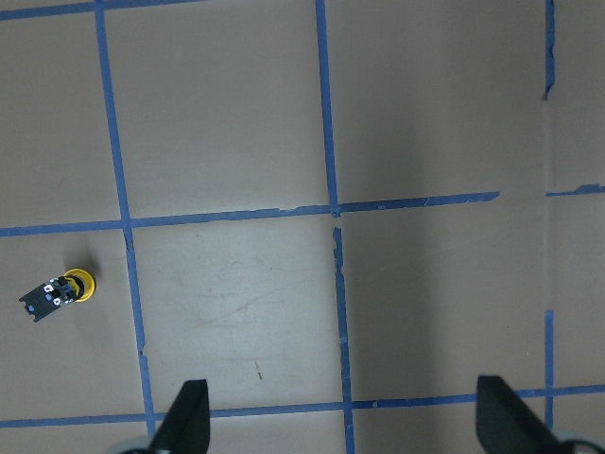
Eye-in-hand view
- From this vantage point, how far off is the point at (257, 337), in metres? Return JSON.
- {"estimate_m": 0.522}
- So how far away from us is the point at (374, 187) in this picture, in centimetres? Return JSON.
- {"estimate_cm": 49.8}
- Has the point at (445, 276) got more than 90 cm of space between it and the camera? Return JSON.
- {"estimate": false}
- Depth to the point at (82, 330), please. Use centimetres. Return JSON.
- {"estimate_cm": 52.4}
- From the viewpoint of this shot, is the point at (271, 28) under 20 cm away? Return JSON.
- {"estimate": false}
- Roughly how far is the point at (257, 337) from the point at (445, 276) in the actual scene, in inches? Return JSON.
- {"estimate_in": 9.1}
